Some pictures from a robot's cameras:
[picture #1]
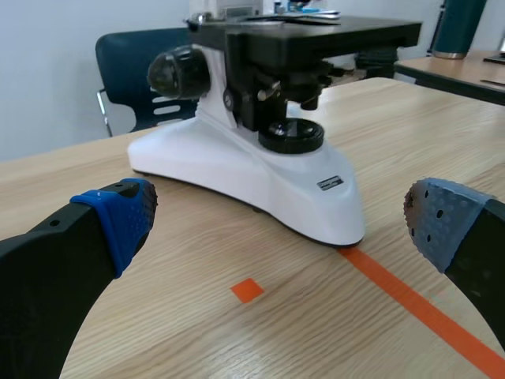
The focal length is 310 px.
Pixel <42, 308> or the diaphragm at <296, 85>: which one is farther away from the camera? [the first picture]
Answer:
diaphragm at <296, 85>
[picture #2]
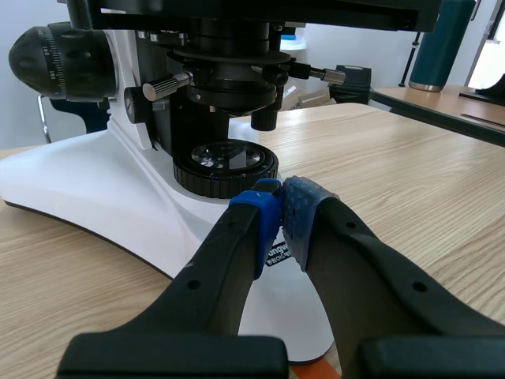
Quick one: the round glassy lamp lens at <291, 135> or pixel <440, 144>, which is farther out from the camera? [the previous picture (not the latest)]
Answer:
pixel <440, 144>
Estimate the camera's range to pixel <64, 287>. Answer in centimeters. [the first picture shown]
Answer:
7.3
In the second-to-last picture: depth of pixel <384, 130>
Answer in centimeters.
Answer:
50.9
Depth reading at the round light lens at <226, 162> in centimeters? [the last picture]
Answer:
18.0
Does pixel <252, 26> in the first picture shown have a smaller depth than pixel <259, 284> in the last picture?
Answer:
no
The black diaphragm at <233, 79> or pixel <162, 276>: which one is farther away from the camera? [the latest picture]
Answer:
pixel <162, 276>
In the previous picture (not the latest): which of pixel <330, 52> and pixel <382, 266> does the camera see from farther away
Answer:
pixel <382, 266>
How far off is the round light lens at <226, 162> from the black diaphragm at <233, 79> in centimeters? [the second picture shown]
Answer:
5.0
